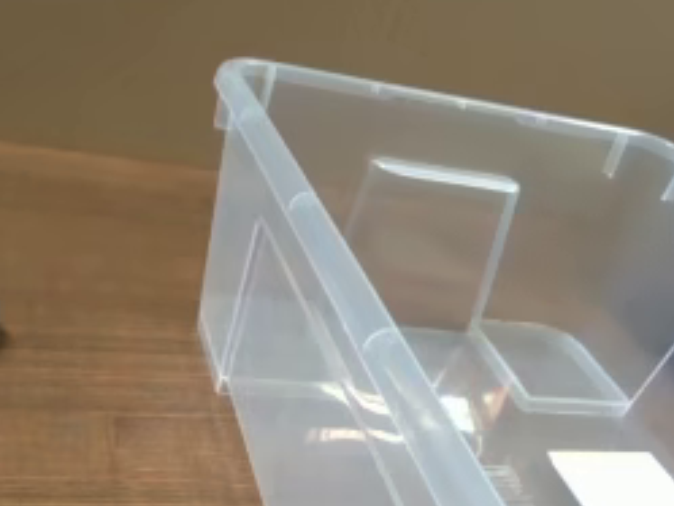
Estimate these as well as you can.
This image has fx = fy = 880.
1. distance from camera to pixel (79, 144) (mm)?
583 millimetres.
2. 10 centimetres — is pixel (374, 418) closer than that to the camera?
No.
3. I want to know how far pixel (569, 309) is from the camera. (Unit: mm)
546 millimetres.
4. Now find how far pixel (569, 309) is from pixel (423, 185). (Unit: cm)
14.0 centimetres.
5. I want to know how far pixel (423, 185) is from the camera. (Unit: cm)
47.1 centimetres.
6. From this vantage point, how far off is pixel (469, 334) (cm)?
52.0 centimetres.
